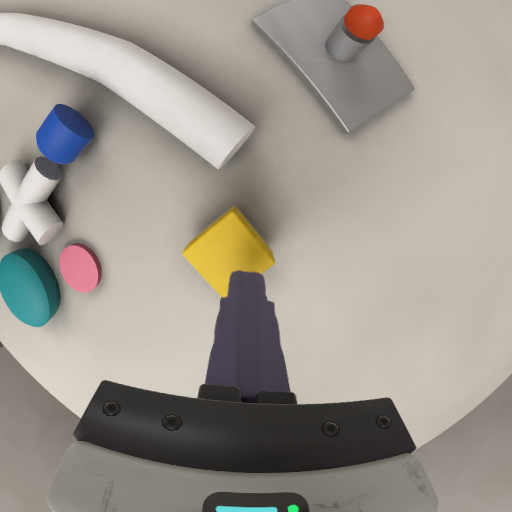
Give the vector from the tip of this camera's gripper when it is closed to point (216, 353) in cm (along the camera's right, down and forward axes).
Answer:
(-0.8, 1.7, -8.1)

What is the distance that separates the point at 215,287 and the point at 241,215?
0.189ft

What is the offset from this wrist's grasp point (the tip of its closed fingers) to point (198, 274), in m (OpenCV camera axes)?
(-0.046, -0.001, 0.063)

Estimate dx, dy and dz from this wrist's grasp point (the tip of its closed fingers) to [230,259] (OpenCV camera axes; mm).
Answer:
(-12, -15, 16)

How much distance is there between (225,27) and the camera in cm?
15.6

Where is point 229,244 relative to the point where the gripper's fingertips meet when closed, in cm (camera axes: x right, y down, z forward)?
(-1.2, -2.6, 1.3)

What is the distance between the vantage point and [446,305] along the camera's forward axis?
0.838ft

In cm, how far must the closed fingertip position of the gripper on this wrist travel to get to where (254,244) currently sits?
3.0

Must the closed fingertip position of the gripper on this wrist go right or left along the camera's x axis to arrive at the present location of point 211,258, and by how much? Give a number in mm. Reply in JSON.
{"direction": "left", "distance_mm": 26}

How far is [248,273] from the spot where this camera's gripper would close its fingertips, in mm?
9

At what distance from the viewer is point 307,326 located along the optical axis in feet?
0.830

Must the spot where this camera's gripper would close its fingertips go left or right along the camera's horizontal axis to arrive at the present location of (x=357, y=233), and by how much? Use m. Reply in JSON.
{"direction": "right", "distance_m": 0.099}

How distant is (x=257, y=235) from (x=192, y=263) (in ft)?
0.174

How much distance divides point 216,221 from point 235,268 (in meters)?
0.037

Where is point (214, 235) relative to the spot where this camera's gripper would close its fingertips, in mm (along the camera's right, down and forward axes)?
(-23, -32, 10)

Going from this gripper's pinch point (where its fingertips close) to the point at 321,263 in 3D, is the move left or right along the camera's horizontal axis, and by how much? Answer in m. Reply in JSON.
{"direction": "right", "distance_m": 0.067}

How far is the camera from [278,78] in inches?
6.88

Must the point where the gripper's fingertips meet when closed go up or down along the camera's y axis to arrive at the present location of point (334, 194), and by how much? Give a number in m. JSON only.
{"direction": "up", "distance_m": 0.071}

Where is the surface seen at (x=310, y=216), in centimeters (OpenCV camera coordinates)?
(4.7, -3.4, 21.5)

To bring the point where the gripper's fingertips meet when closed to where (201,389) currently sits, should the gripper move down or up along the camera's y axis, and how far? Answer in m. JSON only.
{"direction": "down", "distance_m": 0.021}
